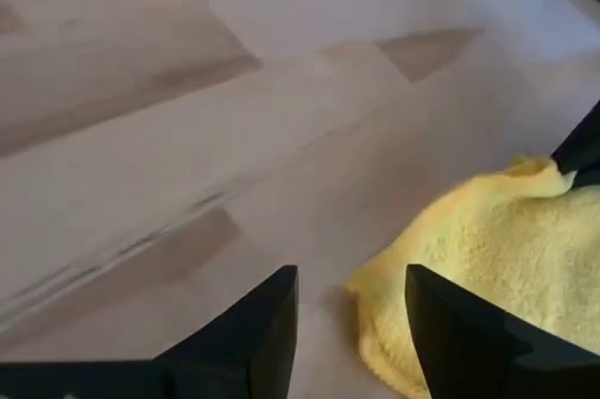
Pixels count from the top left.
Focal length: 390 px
fingertips to the pale yellow towel at [528, 254], forward component along the gripper's axis only? 4.5 cm
Is the pale yellow towel at [528, 254] leftward or rightward of the gripper? right
